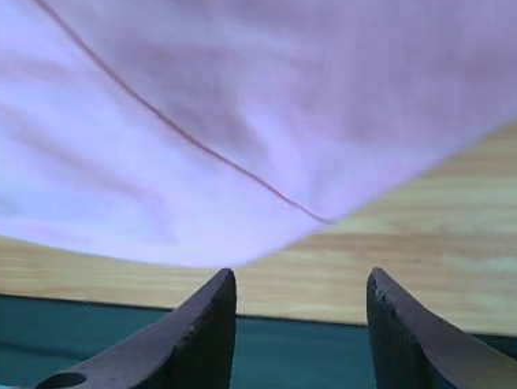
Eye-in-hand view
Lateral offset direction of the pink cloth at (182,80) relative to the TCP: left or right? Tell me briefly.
Left, that's it.
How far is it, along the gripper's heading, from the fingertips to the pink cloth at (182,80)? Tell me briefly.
0.060 metres ahead.
